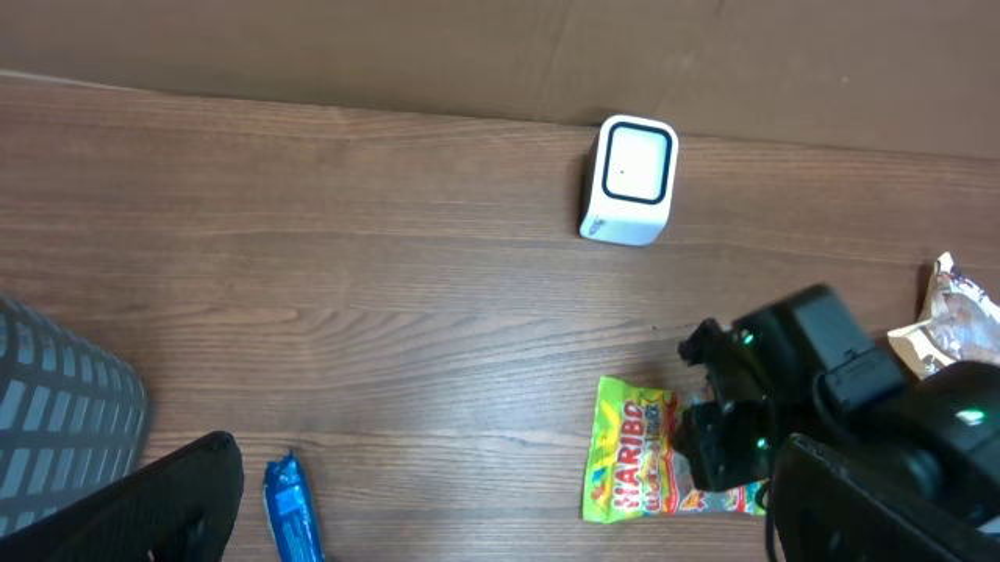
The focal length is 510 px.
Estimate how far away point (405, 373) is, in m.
0.519
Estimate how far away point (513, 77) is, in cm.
58.0
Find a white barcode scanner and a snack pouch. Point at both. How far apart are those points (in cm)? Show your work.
White barcode scanner: pixel (633, 153), depth ≈ 55.1 cm
Snack pouch: pixel (641, 483), depth ≈ 51.3 cm
Gap in the image plane ≈ 34.3 cm
Depth gap = 55.1 − 51.3 = 3.8 cm
Straight-line distance = √(gap in the image plane² + depth gap²) = √(34.3² + 3.8²) = 34.5 cm
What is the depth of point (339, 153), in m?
0.588
